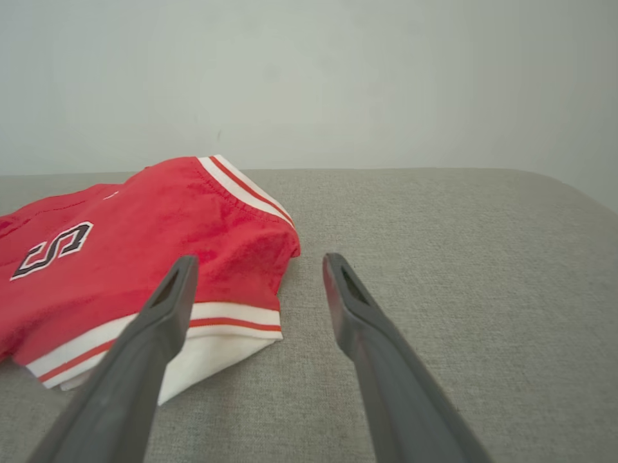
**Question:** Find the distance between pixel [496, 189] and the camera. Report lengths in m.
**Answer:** 0.382

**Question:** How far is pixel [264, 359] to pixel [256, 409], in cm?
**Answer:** 2.8

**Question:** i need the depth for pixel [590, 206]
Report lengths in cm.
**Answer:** 36.7

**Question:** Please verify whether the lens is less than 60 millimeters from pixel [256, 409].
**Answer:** nope

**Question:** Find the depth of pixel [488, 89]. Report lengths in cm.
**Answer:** 53.2

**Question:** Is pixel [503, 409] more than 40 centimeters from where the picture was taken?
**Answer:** nope

